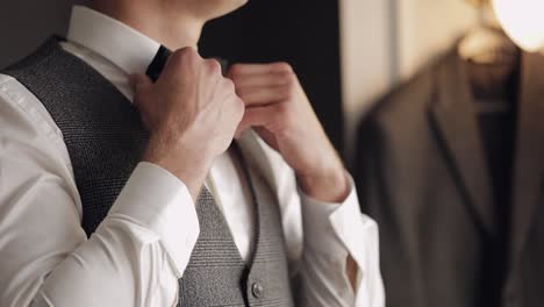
the black bow tie located at <163, 61> depth from viewpoint (cm): 171
